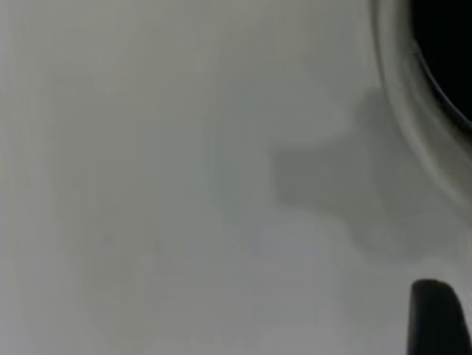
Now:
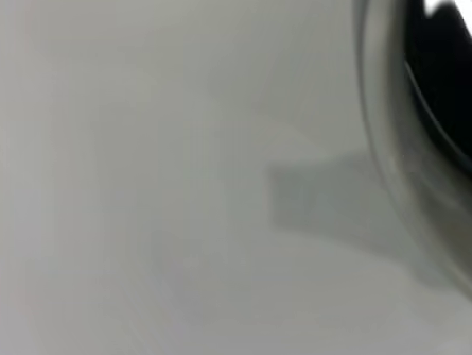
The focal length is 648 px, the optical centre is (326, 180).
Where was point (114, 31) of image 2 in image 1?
out of view
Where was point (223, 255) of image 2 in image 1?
[210, 22]
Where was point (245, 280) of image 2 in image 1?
[229, 55]
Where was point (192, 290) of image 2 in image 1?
[169, 62]
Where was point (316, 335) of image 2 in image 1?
[293, 129]
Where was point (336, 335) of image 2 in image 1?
[314, 131]
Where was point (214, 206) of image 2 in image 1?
out of view
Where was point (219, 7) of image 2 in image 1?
out of view
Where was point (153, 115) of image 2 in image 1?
out of view
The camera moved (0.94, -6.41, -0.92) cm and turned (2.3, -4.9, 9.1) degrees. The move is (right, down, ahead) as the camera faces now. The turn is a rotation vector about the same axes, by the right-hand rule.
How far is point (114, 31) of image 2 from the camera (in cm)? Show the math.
In image 1: out of view, so can't triangulate
Depth ≈ 19.6 cm
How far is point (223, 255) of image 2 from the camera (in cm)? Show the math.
In image 1: (210, 22)
Lens distortion: small
With the camera's turn undone = (210, 22) rotated by (-2.3, 4.9, -9.1) degrees = (246, 67)
Shift in y = 67 − 255 = -188 px
Pixels from centre = 67 − 180 = -113 px
Depth = (focal length × move down − pixels from centre × move ahead) ÷ shift = (648 × (-6.41) − (-113) × (-0.92)) ÷ (-188) = (-4153.68 − 103.96) ÷ (-188) = -4257.64 ÷ (-188) = 22.6 cm
